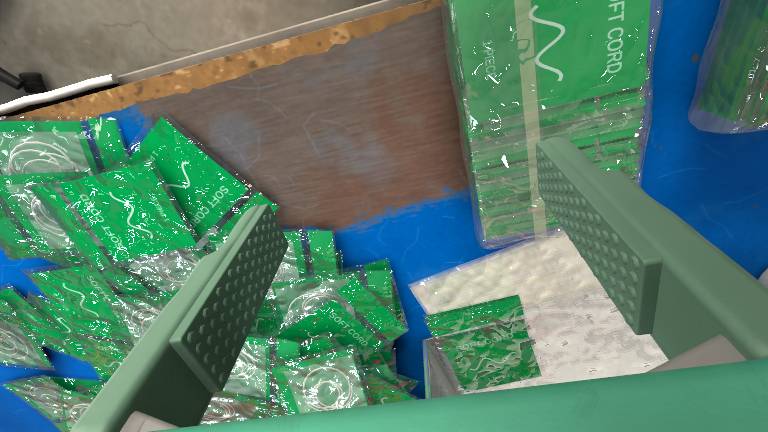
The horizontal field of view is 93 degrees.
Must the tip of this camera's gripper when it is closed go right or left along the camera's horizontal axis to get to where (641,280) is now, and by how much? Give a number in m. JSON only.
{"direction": "right", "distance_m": 0.046}

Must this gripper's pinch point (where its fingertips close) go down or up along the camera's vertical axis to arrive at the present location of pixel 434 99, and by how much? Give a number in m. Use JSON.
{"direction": "up", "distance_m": 0.105}

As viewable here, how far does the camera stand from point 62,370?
603mm

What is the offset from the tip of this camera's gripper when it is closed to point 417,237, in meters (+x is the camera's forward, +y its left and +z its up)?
(0.289, -0.033, -0.032)

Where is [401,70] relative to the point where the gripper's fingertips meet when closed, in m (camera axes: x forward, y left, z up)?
(0.194, -0.010, 0.128)

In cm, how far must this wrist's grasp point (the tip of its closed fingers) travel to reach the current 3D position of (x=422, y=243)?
29.9

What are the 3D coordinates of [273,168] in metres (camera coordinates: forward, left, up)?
(0.398, 0.120, 0.052)

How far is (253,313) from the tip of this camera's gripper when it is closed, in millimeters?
68

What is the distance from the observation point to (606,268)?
91mm

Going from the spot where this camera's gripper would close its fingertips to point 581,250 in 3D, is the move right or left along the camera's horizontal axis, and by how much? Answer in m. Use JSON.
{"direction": "right", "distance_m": 0.050}

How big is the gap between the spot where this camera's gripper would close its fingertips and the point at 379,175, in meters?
0.253

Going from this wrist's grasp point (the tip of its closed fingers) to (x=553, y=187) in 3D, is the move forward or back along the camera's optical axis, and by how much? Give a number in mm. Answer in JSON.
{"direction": "back", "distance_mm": 27}

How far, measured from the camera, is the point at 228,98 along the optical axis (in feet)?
1.183

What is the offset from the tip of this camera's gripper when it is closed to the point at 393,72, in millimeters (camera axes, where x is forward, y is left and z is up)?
(195, -2, 127)

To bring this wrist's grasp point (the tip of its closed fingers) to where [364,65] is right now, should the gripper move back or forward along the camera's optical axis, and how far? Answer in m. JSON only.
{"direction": "forward", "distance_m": 0.193}

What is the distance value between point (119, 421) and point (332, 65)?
12.69 inches

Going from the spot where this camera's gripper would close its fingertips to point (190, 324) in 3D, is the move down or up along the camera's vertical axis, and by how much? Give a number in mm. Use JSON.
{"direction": "down", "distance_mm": 35}

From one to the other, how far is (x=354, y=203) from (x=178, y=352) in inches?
12.87

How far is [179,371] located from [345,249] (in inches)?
14.06

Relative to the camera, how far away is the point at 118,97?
14.40 inches
